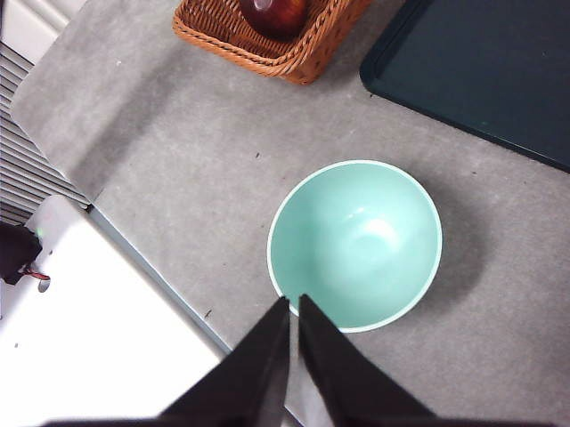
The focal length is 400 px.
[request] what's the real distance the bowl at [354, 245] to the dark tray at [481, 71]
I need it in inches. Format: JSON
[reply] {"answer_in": 6.9}
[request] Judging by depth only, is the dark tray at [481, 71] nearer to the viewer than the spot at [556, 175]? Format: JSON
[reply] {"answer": false}
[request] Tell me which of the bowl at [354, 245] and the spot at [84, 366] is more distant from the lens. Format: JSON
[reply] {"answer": "spot at [84, 366]"}
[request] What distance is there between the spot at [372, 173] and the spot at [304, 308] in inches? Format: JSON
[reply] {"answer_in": 7.8}
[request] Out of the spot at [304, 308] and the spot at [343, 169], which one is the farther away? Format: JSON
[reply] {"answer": "spot at [343, 169]"}
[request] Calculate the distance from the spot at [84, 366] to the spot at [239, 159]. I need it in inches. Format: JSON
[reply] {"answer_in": 10.0}
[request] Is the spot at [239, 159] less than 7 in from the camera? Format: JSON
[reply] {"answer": false}
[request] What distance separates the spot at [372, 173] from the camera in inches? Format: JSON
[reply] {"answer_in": 11.5}
